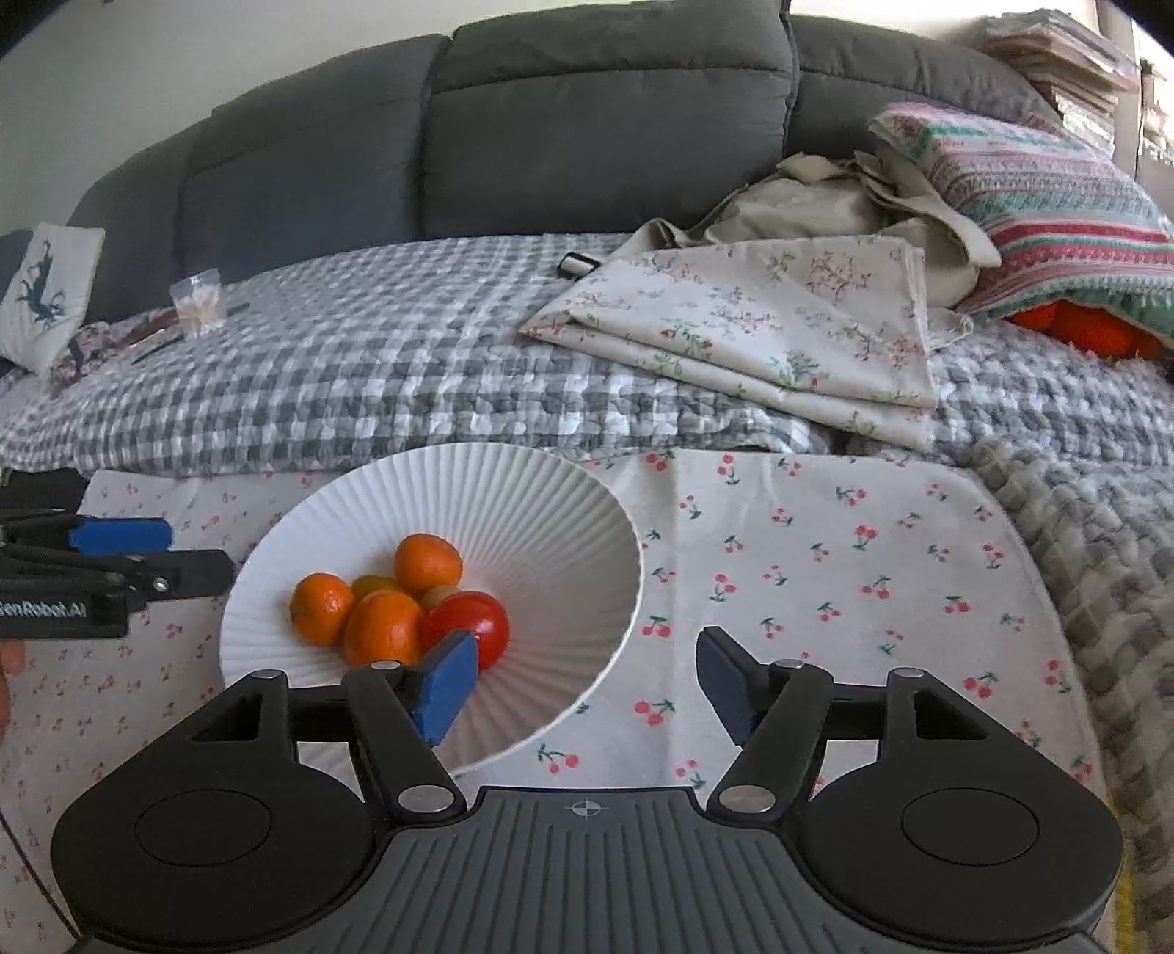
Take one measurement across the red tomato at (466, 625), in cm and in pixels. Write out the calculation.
Physical span: about 3.6 cm
Opposite edges: (429, 612), (508, 641)
Span in pixels = sqrt((508 - 429)^2 + (641 - 612)^2) = 84 px
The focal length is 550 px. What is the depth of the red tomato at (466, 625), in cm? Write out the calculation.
Distance = focal length * physical span / span in pixels = 550 * 3.6 / 84 = 23.6 cm
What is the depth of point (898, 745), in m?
0.062
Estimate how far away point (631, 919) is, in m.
0.040
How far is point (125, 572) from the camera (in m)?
0.144
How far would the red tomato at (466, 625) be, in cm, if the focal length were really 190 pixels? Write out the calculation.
Distance = focal length * physical span / span in pixels = 190 * 3.6 / 84 = 8.1 cm
